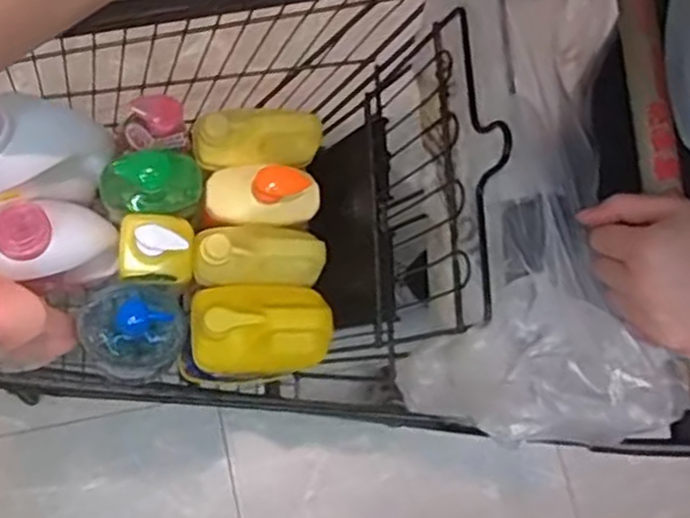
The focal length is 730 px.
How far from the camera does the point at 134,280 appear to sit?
0.772m

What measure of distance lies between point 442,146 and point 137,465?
3.093ft

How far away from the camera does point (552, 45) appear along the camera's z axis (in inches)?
28.29

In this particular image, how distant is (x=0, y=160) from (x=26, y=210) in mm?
57

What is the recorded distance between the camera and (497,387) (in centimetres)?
59.1

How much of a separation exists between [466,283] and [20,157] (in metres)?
0.440

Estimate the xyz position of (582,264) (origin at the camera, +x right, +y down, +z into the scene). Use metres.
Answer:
(0.172, 0.003, 0.602)

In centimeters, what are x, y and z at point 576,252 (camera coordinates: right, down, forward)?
(17.0, -0.7, 60.6)

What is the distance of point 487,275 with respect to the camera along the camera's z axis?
0.611m

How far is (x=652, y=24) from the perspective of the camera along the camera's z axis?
65.7cm

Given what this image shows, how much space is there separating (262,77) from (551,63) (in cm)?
32.7

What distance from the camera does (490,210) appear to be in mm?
625

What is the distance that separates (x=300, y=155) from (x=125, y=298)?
0.288 metres

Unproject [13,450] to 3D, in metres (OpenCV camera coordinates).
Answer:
(-0.620, 0.360, 1.278)

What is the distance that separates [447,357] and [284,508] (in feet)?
2.778

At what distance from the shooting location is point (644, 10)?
0.663 metres

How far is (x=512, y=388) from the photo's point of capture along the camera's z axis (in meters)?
0.589

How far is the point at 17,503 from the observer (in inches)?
50.20
